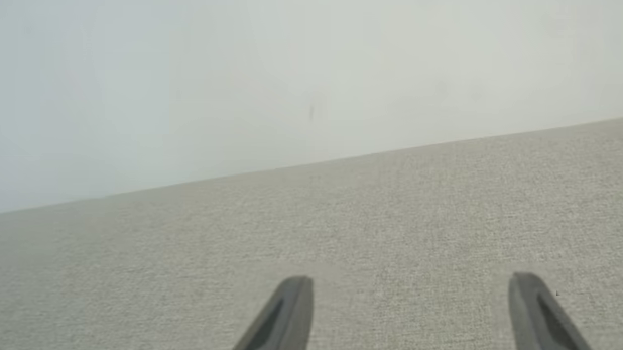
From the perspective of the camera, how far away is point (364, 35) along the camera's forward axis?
1.790ft

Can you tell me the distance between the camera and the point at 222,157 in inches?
24.85

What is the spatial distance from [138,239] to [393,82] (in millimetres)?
312

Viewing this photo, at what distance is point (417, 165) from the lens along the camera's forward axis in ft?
1.242

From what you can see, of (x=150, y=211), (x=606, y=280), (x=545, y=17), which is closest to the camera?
(x=606, y=280)

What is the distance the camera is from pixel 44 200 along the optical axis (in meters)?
0.702

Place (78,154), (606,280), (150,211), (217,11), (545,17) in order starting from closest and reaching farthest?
(606,280), (150,211), (545,17), (217,11), (78,154)

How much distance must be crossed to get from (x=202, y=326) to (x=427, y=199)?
156 millimetres

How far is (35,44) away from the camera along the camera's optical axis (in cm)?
62.8

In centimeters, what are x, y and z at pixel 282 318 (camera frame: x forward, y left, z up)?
(9.7, 0.6, -2.8)

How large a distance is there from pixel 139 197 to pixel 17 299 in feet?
0.466

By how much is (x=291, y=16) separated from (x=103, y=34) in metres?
0.201

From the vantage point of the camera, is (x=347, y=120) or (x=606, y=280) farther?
(x=347, y=120)

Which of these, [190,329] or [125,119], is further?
[125,119]

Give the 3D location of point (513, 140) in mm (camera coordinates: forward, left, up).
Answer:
(384, -160, 31)

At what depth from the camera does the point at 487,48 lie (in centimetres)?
51.9

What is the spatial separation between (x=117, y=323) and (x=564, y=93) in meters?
0.472

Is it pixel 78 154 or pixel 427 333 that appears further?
pixel 78 154

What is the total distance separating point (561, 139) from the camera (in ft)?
1.196

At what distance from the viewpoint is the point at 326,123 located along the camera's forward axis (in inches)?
23.19

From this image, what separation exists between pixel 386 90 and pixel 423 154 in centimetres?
17.7

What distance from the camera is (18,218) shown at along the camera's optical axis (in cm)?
48.1

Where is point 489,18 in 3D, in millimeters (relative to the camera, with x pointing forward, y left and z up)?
(509, -180, 159)
